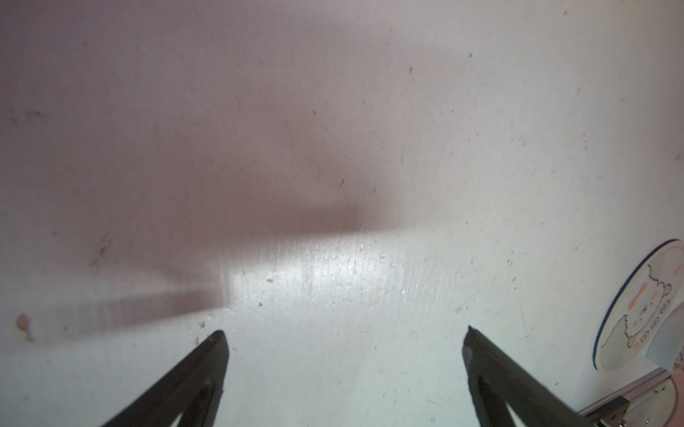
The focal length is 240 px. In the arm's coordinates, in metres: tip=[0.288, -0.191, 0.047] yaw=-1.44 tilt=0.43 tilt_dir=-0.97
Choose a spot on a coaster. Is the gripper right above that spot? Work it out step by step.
Coaster: at (621, 321)
Spot straight below the gripper: (317, 295)
Error right in the image ≈ 0.369 m
Error up in the image ≈ -0.124 m
Image right, in the arm's axes = (cos(yaw), sin(yaw)) = (cos(-1.44), sin(-1.44)) = (0.130, -0.991)
Image up, in the arm's axes = (-sin(yaw), cos(yaw)) = (0.991, 0.130)
Move = error right * image right + error up * image up = 0.369 * (0.130, -0.991) + (-0.124) * (0.991, 0.130) = (-0.075, -0.382) m
Target = tip + move = (0.288, -0.191) + (-0.075, -0.382) = (0.213, -0.573) m
Length of the move = sqrt((-0.075)^2 + (-0.382)^2) = 0.389 m
Lined up (within 0.02 m)? 0.389 >= 0.02, so no
